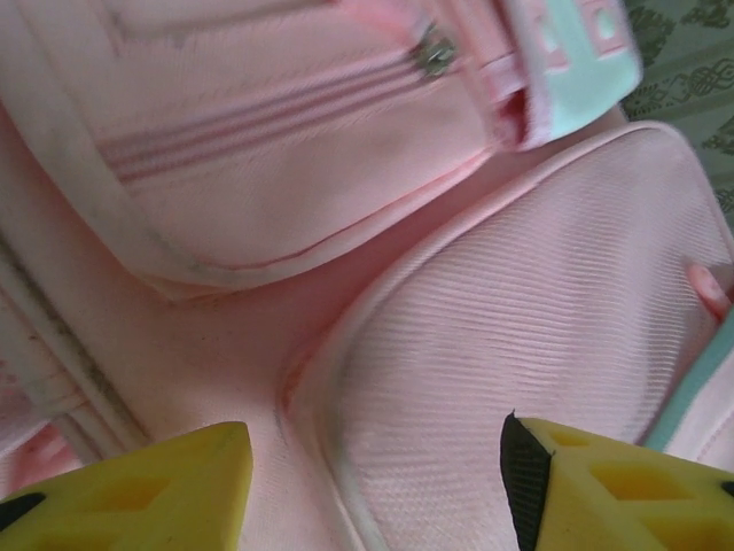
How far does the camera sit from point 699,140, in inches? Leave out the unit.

20.1

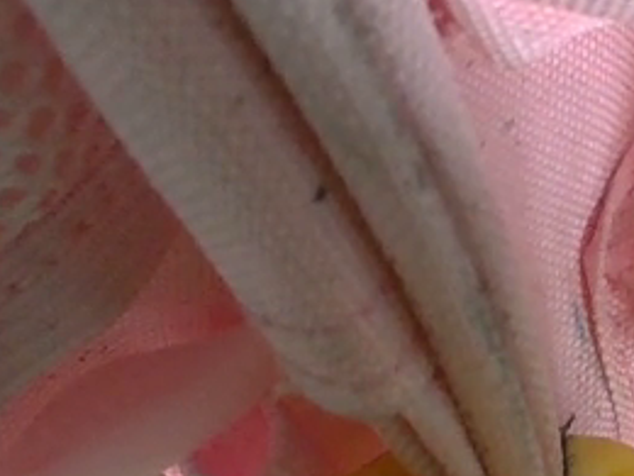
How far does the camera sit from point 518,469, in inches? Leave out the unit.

2.7

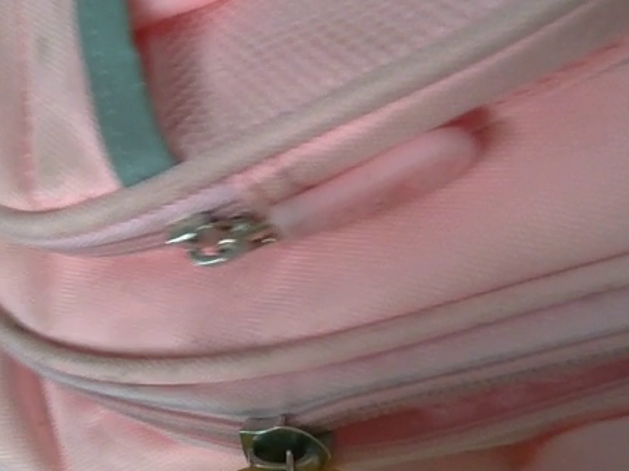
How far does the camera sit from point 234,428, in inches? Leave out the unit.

3.6

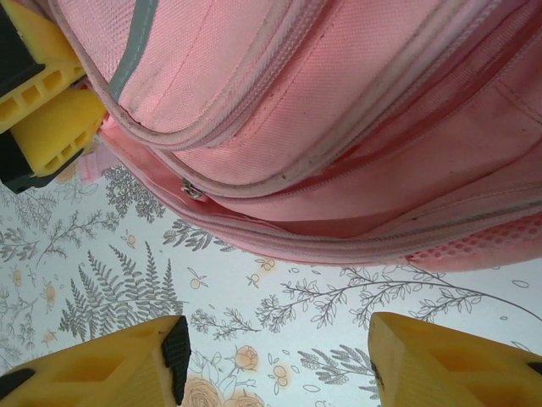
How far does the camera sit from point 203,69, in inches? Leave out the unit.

4.5

